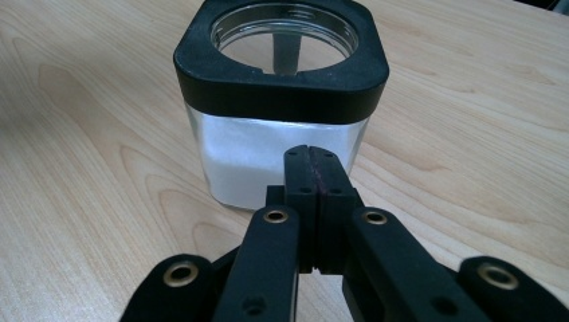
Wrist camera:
<question>If I'm looking through this camera, how far away is the spot at (254, 22)? Reply in plain English.</question>
<answer>Looks like 13.1 cm.</answer>
<question>Relative to the camera, is the spot at (387, 89) farther off than the spot at (196, 38)?</question>
<answer>yep</answer>
<question>Let me know the depth of the spot at (479, 98). Reply in plain English.</question>
<answer>The camera is 22.6 cm from the spot at (479, 98).</answer>
<question>Give me the range from the camera to the spot at (181, 77). Reply in plain English.</question>
<answer>Depth: 9.4 cm.</answer>
<question>Tell me the distance between the camera and the spot at (137, 52). Reply in plain English.</question>
<answer>It's 24.9 cm away.</answer>
<question>From this vantage point, how far off is the spot at (251, 199)? Reply in plain English.</question>
<answer>Roughly 14.0 cm.</answer>
